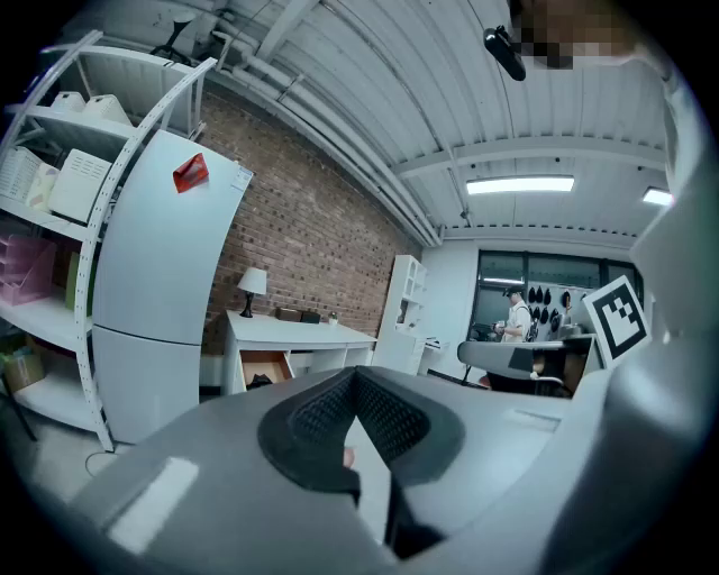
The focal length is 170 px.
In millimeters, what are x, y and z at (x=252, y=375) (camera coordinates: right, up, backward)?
(-588, -511, -808)

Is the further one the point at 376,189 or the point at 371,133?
the point at 376,189

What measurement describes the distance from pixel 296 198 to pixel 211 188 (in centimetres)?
99.6

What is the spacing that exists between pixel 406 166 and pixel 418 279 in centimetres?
175.2

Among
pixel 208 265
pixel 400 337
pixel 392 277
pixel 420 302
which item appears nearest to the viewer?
pixel 208 265

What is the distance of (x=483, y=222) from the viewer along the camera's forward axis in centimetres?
278.8

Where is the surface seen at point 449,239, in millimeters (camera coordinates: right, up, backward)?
(2043, 1005, -3347)

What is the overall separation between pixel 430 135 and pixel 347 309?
2.299 m

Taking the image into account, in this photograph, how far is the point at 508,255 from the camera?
9.236 feet

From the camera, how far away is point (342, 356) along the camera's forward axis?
1362 mm

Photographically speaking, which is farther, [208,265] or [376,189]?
[376,189]

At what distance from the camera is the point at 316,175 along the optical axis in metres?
1.550

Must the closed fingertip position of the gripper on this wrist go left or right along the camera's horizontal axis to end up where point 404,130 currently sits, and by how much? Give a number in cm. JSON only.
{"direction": "right", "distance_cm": 54.1}

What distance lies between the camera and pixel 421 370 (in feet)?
9.832

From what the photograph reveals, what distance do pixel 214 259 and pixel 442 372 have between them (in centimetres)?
357.3

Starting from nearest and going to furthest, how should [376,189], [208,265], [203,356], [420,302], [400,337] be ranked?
1. [208,265]
2. [203,356]
3. [376,189]
4. [400,337]
5. [420,302]

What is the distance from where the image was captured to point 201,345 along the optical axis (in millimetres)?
983

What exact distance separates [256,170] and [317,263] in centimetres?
102.8

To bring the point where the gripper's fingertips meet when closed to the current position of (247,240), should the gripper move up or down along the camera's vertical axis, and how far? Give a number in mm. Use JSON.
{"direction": "up", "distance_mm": 411}

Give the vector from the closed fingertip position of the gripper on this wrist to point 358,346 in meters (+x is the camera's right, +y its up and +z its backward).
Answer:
(0.018, -0.486, -1.342)

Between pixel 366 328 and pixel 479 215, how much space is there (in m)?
2.895

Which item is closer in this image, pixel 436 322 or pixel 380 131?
pixel 380 131

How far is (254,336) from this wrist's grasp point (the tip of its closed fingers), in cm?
92.6

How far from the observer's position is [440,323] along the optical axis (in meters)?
3.041

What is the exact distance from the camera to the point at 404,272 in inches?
99.29

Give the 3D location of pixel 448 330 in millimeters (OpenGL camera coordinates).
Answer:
(1763, -857, -2932)

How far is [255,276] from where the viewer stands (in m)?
1.093
